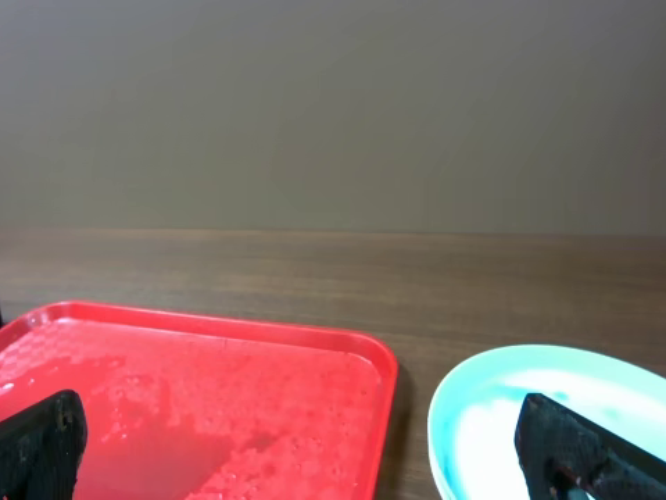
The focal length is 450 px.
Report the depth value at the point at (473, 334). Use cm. 41.6 centimeters
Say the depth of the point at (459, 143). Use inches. 22.1 inches
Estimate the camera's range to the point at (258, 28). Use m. 0.547 meters
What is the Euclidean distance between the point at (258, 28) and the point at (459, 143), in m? 0.285 meters
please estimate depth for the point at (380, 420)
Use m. 0.314 meters
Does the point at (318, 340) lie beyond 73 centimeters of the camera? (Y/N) N
